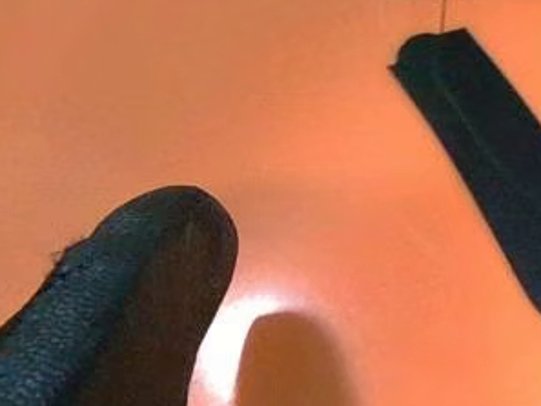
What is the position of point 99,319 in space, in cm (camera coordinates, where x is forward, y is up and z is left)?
(7.0, -1.0, 1.5)

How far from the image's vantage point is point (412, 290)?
116 mm

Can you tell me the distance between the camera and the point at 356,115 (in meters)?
0.14

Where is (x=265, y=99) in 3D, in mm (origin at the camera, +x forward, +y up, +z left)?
(144, 19, 1)

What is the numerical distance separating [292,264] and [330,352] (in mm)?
17

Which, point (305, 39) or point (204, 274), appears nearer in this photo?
point (204, 274)

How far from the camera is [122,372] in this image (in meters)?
0.07

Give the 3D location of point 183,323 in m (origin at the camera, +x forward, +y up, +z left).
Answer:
(0.087, -0.013, 0.009)

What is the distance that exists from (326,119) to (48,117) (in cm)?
5.7

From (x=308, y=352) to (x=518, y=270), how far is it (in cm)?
3.4

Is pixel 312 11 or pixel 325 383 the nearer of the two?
pixel 325 383

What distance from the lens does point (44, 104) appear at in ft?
0.52

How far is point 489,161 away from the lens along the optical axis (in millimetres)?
122

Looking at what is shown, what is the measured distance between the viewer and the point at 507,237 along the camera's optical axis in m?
0.12

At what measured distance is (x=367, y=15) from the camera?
14.7cm

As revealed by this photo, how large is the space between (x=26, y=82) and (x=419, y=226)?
0.295 feet

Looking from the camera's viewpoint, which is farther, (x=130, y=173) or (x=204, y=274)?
(x=130, y=173)

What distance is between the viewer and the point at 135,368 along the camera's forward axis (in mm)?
74

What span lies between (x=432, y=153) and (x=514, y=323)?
0.03 metres

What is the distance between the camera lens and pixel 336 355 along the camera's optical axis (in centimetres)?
11.4

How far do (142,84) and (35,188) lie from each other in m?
0.03
